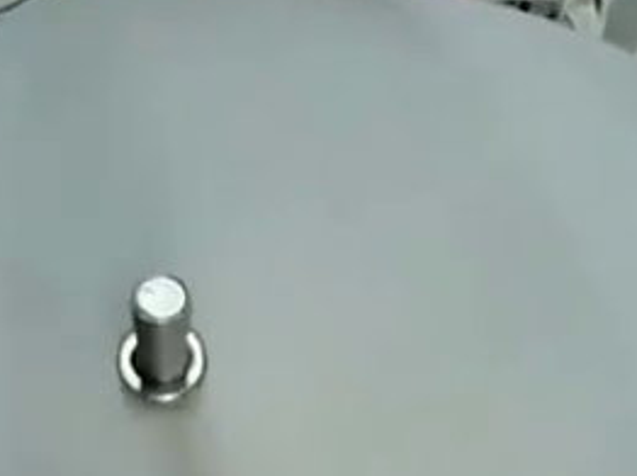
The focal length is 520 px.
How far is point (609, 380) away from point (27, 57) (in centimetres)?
43.8

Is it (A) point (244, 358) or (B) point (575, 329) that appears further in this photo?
(B) point (575, 329)

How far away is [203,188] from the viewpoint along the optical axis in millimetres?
273

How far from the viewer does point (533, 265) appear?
0.308m

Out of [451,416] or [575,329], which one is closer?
[451,416]

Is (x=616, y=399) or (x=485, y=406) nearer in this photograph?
(x=485, y=406)

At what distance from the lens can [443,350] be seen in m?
0.251

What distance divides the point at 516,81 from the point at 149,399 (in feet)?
1.408

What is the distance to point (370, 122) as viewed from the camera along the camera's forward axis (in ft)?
1.125

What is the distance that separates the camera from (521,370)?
0.259 meters

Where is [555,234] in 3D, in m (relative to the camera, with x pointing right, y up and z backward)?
(0.164, 0.012, -0.334)

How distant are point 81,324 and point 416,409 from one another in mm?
159

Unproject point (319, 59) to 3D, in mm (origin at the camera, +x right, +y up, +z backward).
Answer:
(7, 136, -376)

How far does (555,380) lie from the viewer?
262 mm

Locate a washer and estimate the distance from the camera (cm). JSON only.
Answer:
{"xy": [125, 372], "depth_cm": 19.0}

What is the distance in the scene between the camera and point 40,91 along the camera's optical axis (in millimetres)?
297

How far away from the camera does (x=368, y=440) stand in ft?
0.697

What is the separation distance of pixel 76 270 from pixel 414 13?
1.343 feet
